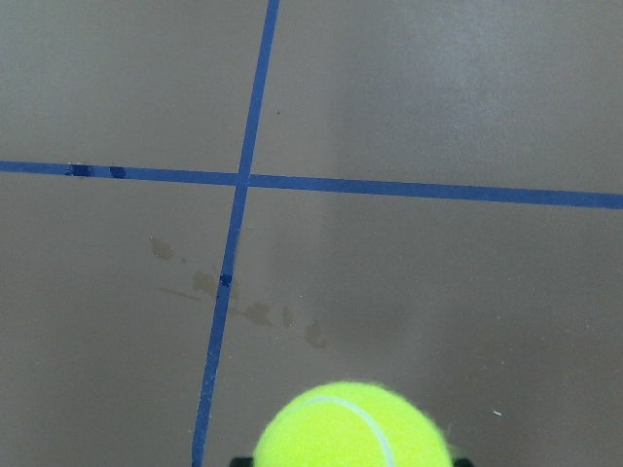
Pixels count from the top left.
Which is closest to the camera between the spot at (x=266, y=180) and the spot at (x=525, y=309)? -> the spot at (x=525, y=309)
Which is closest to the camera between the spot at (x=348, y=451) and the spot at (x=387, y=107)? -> the spot at (x=348, y=451)
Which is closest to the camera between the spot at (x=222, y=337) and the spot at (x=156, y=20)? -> the spot at (x=222, y=337)
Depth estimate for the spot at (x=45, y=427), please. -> about 35.4 centimeters
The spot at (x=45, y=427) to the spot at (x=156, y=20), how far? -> about 35.7 centimeters
